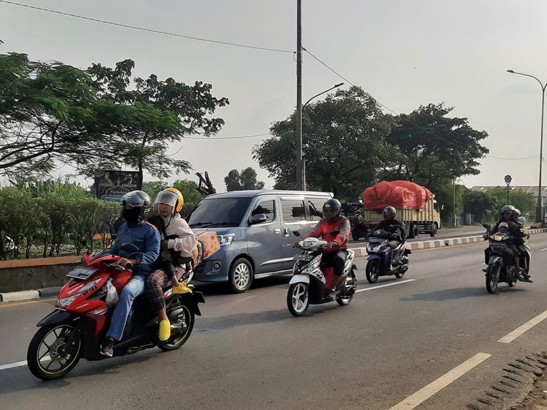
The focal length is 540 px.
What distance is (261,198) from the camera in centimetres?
1015

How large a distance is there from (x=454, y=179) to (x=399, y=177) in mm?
7992

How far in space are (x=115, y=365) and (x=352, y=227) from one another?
23.6 meters

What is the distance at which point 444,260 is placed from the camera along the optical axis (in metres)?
16.1

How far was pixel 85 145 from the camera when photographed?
676 inches

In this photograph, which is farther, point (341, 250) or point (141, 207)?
point (341, 250)

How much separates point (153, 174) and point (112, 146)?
3.58 metres

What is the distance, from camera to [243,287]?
9.64 m

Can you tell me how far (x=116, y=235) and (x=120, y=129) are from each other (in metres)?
11.9

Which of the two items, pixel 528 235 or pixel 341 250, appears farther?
pixel 528 235

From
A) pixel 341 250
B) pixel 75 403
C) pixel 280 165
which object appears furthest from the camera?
pixel 280 165

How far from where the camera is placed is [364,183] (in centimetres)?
3697

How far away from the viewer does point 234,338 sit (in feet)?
20.4

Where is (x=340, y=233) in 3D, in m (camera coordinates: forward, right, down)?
(7.79, 0.95, 0.40)

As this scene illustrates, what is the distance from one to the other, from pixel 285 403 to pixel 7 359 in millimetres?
2963

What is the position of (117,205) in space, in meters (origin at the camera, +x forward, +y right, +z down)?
(12.01, -3.47, 0.01)

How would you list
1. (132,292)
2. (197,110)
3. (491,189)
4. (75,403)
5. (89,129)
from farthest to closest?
1. (491,189)
2. (197,110)
3. (89,129)
4. (132,292)
5. (75,403)

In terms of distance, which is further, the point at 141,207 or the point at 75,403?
the point at 141,207

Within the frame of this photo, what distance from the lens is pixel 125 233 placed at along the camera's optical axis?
16.9ft

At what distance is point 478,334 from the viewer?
6432 mm

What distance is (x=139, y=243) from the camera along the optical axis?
5.05 m

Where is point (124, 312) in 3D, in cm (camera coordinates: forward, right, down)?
(474, -130, 95)

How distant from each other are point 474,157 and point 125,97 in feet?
115
